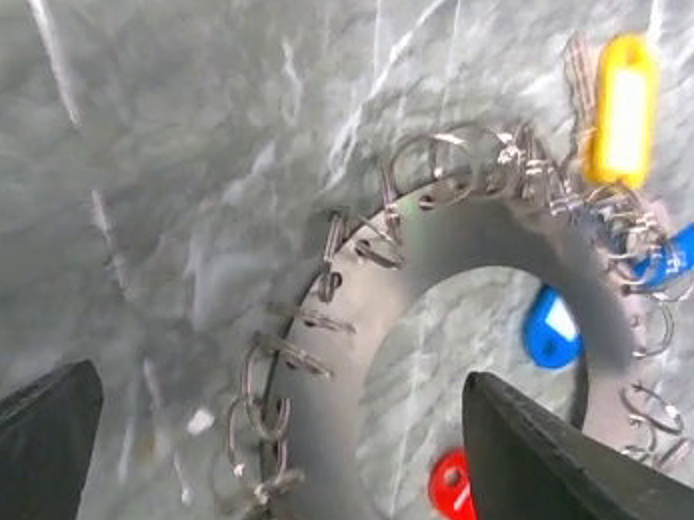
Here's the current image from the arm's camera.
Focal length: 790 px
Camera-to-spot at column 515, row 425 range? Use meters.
In camera coordinates, the spot at column 515, row 425 has a depth of 0.115 meters.
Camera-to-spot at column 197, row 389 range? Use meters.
In camera coordinates, the spot at column 197, row 389 has a depth of 0.187 meters.
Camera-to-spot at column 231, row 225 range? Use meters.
In camera coordinates, the spot at column 231, row 225 has a depth of 0.186 meters.
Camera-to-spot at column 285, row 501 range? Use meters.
In camera coordinates, the spot at column 285, row 501 has a depth of 0.205 meters.
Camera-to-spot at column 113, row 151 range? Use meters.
In camera coordinates, the spot at column 113, row 151 has a depth of 0.168 meters.
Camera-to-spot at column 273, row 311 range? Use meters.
In camera coordinates, the spot at column 273, row 311 has a depth of 0.195 meters.
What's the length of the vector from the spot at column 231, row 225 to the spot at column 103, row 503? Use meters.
In the real scene, the spot at column 231, row 225 and the spot at column 103, row 503 are separated by 0.072 meters, point to point.
